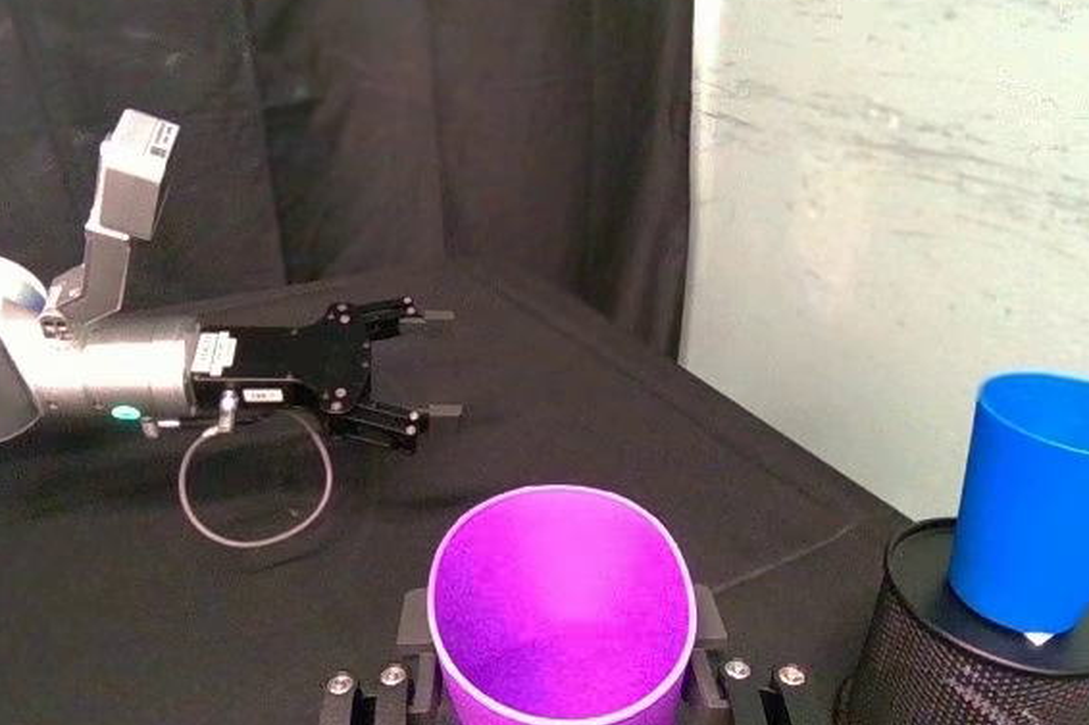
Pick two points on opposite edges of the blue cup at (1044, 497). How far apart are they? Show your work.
Actual span ~ 9.6 cm
Opposite edges: (1023, 632), (1063, 377)
Span in the image = sqrt((1063 - 1023)**2 + (632 - 377)**2) = 258 px
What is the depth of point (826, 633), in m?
0.40
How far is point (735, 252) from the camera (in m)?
0.98
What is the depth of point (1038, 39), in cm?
59.9
